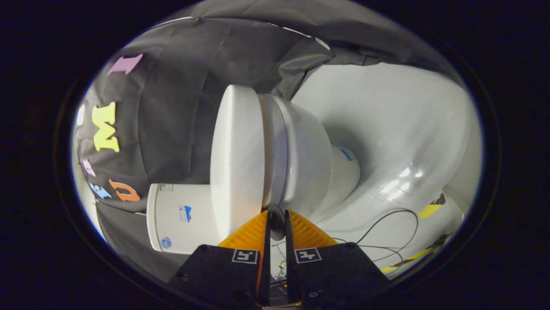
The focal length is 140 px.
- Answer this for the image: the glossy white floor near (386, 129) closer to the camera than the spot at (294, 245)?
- no
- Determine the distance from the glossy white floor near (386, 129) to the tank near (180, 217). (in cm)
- around 82.8 centimetres
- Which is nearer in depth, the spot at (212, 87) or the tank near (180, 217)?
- the tank near (180, 217)
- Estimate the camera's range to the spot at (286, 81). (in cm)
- around 81.3 centimetres
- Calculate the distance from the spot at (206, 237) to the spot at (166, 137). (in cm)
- around 79.6 centimetres
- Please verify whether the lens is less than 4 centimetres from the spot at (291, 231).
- no
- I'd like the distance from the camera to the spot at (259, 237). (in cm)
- around 9.2 centimetres
